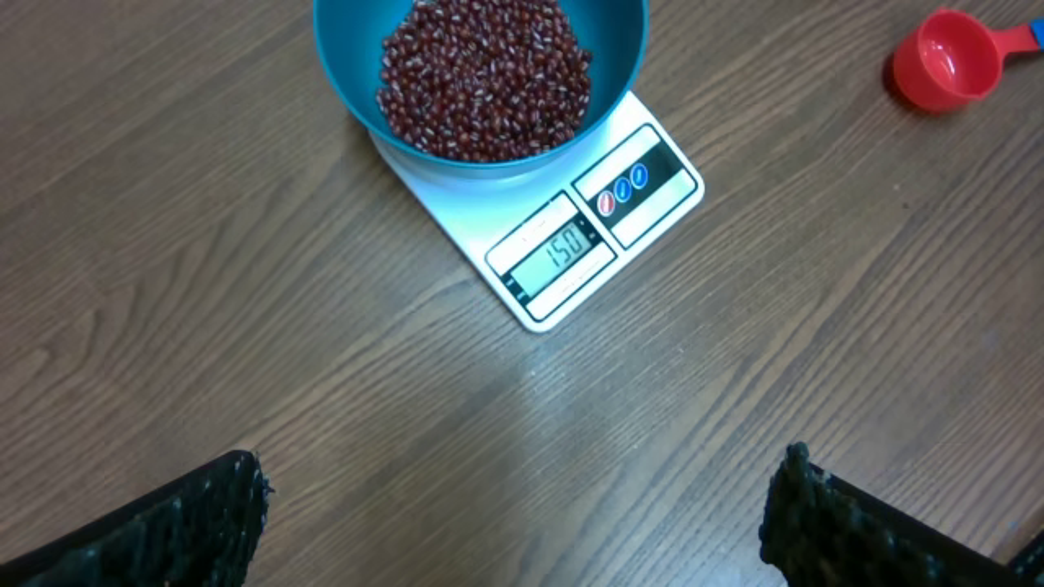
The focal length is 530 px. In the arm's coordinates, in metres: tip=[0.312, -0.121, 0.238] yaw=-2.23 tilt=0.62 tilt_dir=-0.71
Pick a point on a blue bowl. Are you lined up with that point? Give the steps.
Blue bowl: pixel (356, 23)
Where the gripper would land if lowered straight down: (507, 409)
Gap right in the picture ≈ -0.089 m
Gap up in the picture ≈ 0.213 m
Picture right, in the arm's axes = (cos(yaw), sin(yaw)) = (cos(-2.23), sin(-2.23)) = (-0.612, -0.790)
Picture up, in the arm's axes = (-sin(yaw), cos(yaw)) = (0.790, -0.612)
Move = gap right × picture right + gap up × picture up = -0.089 × (-0.612, -0.790) + 0.213 × (0.790, -0.612) = (0.223, -0.060) m
Goal = tip + move = (0.312, -0.121) + (0.223, -0.060) = (0.535, -0.181) m
Distance to move = √(0.223² + (-0.060)²) = 0.231 m
Lined up (within 0.02 m)? 0.231 ≥ 0.02, so no
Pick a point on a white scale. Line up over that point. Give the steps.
White scale: pixel (548, 227)
Where the gripper would land if lowered straight down: (507, 409)
Gap right in the picture ≈ 0.024 m
Gap up in the picture ≈ 0.115 m
Picture right, in the arm's axes = (cos(yaw), sin(yaw)) = (cos(-2.23), sin(-2.23)) = (-0.612, -0.790)
Picture up, in the arm's axes = (-sin(yaw), cos(yaw)) = (0.790, -0.612)
Move = gap right × picture right + gap up × picture up = 0.024 × (-0.612, -0.790) + 0.115 × (0.790, -0.612) = (0.076, -0.089) m
Goal = tip + move = (0.312, -0.121) + (0.076, -0.089) = (0.388, -0.210) m
Distance to move = √(0.076² + (-0.089)²) = 0.117 m
Lined up before the move (within 0.02 m)? 0.117 ≥ 0.02, so no
